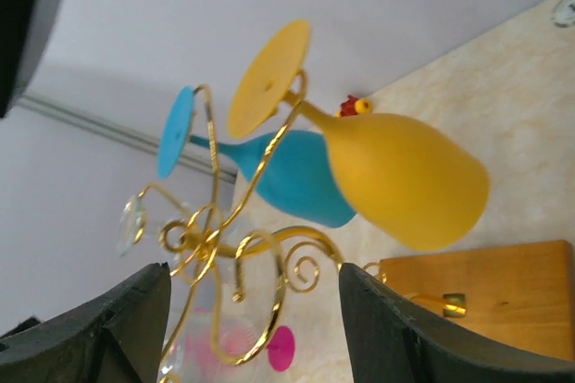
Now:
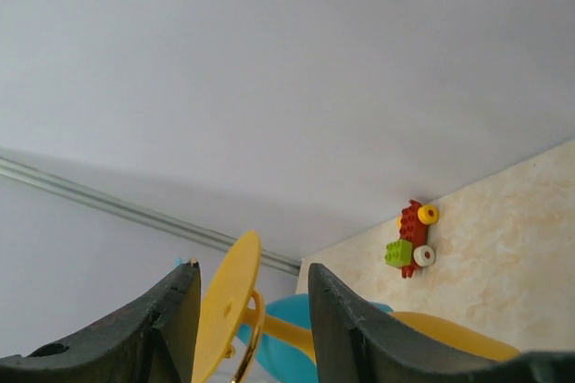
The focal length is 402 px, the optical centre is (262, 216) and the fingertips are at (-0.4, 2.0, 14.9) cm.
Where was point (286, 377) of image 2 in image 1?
[277, 190]
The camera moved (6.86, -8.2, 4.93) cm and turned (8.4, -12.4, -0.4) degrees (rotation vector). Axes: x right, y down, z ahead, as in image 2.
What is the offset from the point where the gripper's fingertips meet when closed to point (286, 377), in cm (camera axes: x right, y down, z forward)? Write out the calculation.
In image 1: (277, 190)
Lens distortion: small
Without the rotation = (277, 190) rotated by (-8.4, 12.4, 0.4) degrees = (366, 250)
Disparity in y = 250 - 377 = -127 px
Pixels from centre = 250 - 216 = 34 px
Depth = (focal length × move down - pixels from centre × move ahead) / disparity = (402 × (-8.2) - 34 × 4.93) / (-127) = (-3296.4 - 167.62) / (-127) = -3464.02 / (-127) = 27.3 cm
Right of the camera = (x - centre x) × depth / focal length = (286 - 262) × 27.3 / 402 = 1.6 cm
Down from the camera = (y - centre y) × depth / focal length = (377 - 216) × 27.3 / 402 = 10.9 cm
From the fingertips = (right, down, depth) - fingertips = (1.6, 10.9, 27.3) - (-0.4, 2.0, 14.9) = (2.0, 8.9, 12.4) cm
Is that point where the fingertips would close? no
